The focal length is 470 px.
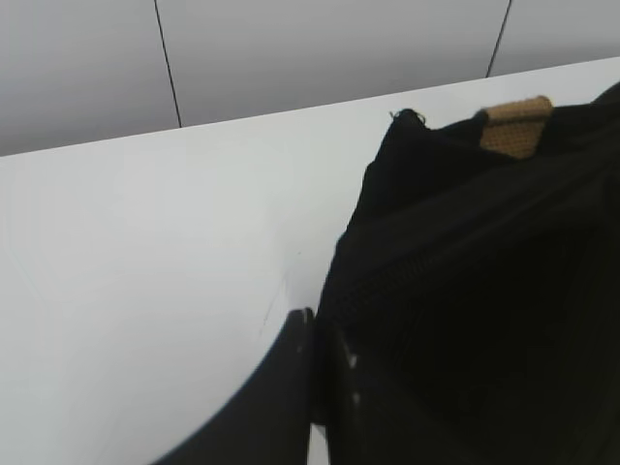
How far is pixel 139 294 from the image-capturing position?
349mm

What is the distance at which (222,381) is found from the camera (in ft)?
0.989

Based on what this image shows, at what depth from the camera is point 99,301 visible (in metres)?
0.345

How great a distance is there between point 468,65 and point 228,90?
31.8 cm

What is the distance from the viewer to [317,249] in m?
0.380

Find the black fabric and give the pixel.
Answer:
(465, 292)

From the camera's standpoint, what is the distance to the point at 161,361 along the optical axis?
1.023 ft

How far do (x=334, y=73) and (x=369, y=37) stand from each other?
0.058 meters

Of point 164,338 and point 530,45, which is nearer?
point 164,338

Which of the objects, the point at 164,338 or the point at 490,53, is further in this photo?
the point at 490,53

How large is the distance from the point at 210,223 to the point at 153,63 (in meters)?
0.234

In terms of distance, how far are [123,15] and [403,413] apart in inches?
20.38

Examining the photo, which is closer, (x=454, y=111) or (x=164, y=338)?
(x=164, y=338)

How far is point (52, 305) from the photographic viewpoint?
344mm

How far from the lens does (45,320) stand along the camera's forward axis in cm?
33.5

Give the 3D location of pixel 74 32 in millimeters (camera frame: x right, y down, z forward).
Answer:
(-241, -188, 484)

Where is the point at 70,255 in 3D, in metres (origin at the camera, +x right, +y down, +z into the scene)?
(-0.191, 0.029, 0.377)

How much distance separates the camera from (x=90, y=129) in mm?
563
